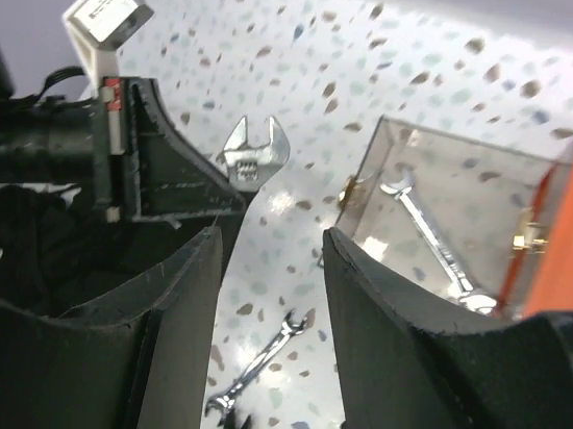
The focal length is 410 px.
Counting only the direction the gripper points, the silver spanner located at (222, 402) is ahead of the jaw tips by 2 cm.
In this image, the silver spanner located at (222, 402) sits on the gripper's left.
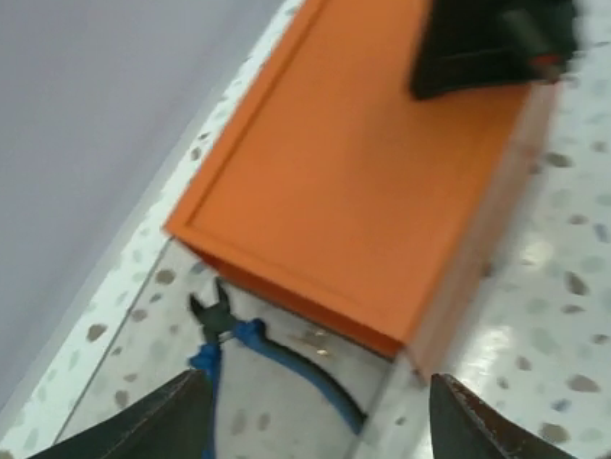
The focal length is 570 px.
Counting only the direction the gripper points, the blue-handled pliers are ahead of the jaw tips by 15 cm.
In this image, the orange box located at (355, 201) sits on the gripper's right.
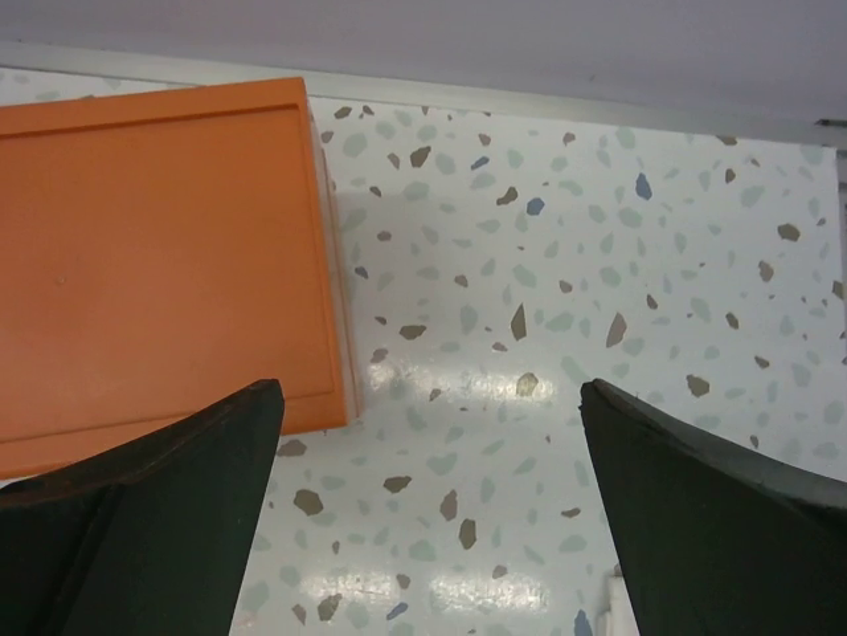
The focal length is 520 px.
Counting only the direction the gripper points, the orange box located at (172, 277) is ahead of the jaw tips by 8 cm.
In this image, the orange box sits on the gripper's left.
